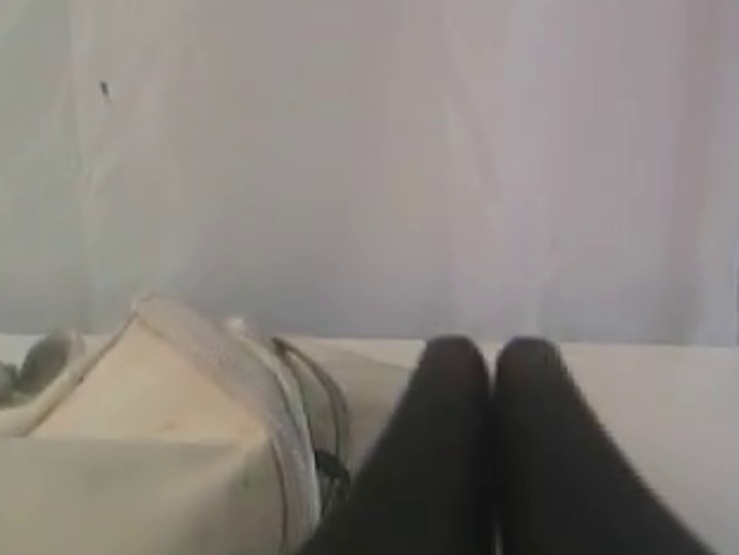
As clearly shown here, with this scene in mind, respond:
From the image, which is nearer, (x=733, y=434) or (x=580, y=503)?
(x=580, y=503)

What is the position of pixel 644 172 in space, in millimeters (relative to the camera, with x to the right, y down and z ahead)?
(177, -67, 742)

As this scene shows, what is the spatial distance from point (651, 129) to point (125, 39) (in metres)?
0.33

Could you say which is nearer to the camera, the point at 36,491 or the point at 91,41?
the point at 36,491

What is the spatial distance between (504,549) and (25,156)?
0.69 m

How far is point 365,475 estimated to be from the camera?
9.2 centimetres

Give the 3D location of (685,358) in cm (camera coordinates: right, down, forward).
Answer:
(20.4, 5.3, 75.7)

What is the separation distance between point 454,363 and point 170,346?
0.39 m

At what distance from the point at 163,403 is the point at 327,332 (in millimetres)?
340

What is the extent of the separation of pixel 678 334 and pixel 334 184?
254mm

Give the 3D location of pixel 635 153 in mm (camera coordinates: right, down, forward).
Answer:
(169, -78, 736)

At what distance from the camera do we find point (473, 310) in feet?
2.59

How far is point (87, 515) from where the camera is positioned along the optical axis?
0.41 metres

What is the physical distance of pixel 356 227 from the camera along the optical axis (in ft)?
2.50

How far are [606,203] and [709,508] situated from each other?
8.91 inches

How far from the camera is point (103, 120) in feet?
2.43

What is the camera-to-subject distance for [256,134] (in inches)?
28.97

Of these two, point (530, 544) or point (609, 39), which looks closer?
point (530, 544)

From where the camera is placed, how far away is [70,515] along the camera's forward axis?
1.343ft

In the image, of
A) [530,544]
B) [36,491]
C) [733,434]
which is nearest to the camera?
[530,544]

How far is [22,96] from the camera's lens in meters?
0.74

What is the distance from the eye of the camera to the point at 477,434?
9.9 centimetres

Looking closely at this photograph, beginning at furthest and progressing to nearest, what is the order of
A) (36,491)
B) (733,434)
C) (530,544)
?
(733,434)
(36,491)
(530,544)
